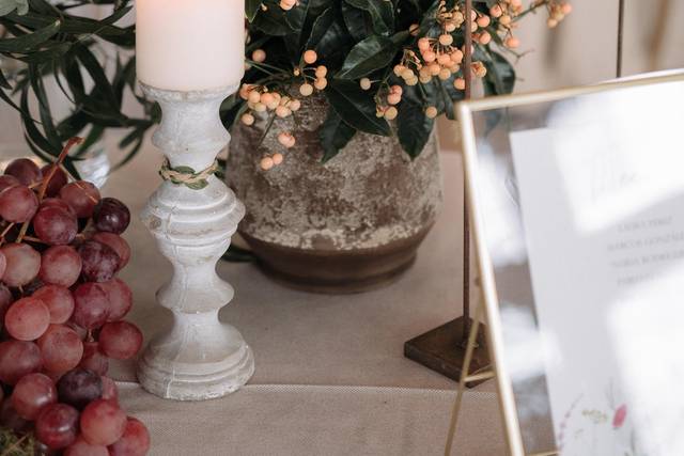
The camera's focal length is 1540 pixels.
<question>What's the length of the vector from the single grape seen at (x=60, y=349) to the rustic stone pot seen at (x=333, y=205)? No need to be exact.</question>
<answer>Roughly 9 inches.</answer>
<question>Before I do anything, I need to know how wide the rustic stone pot is. No need to be exact.</question>
<answer>I'd say 5 inches.</answer>
<question>the single grape seen at (x=60, y=349), width
No need to be exact.</question>
<answer>Something like 1 inch.</answer>
<question>From the camera, how far is the berry cluster seen at (x=281, y=99)? No need to be exact.</question>
<answer>Roughly 38 inches.</answer>
<question>Measure the stone candlestick holder for me, longest side. No need to be exact.</question>
<answer>It's about 7 inches long.</answer>
<question>Can you estimate how long the berry cluster seen at (x=281, y=99) is? No need to be exact.</question>
<answer>Roughly 3 inches.</answer>
